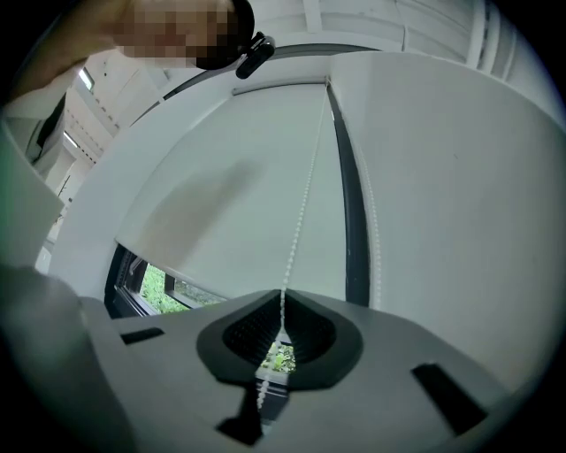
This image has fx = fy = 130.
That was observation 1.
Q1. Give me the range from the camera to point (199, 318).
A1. Approximately 5.5 cm.

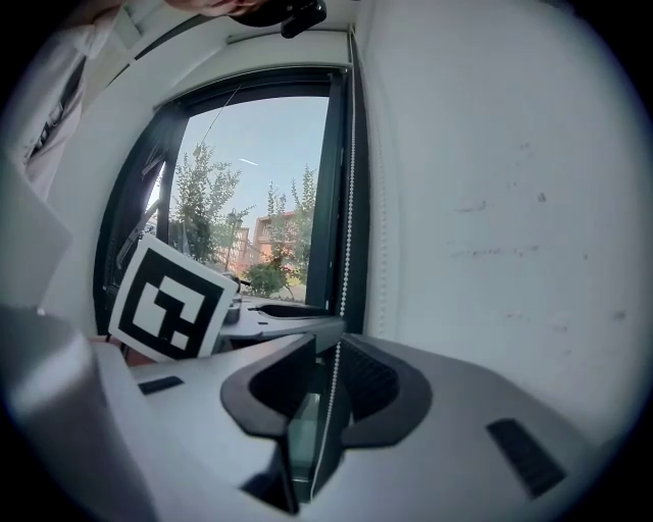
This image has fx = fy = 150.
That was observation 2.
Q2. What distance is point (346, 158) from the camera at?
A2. Approximately 24.0 cm.

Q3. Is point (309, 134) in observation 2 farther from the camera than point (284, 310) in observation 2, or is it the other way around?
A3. Point (309, 134) in observation 2.

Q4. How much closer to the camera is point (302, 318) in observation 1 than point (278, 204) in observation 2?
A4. 36.3 cm.

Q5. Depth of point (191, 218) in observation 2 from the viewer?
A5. Approximately 44.9 cm.

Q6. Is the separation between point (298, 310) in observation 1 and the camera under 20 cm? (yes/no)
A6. Yes.

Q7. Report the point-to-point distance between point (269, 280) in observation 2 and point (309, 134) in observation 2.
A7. Approximately 49.1 cm.

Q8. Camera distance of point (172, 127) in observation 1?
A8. Approximately 45.5 cm.

